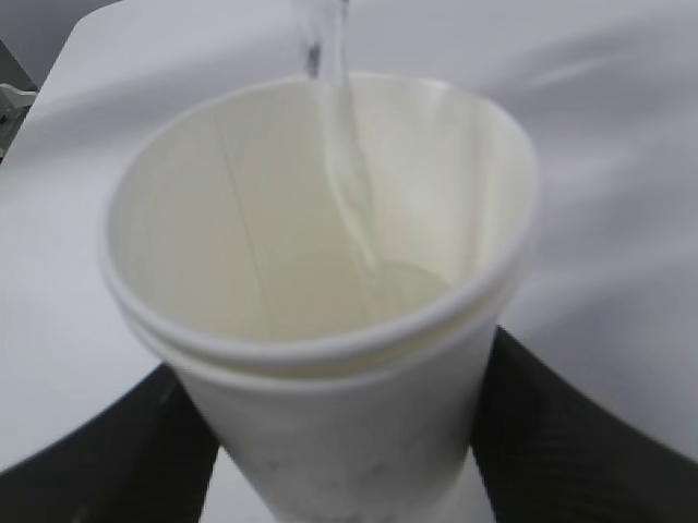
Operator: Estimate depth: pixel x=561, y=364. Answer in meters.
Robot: 0.179
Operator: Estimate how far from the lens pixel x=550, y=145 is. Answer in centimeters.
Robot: 25.6
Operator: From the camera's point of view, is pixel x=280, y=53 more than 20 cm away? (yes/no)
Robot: Yes
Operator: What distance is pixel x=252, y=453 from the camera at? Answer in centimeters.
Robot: 9.1
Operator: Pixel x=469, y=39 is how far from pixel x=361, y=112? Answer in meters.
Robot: 0.270
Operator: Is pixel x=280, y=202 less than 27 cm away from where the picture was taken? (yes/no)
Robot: Yes
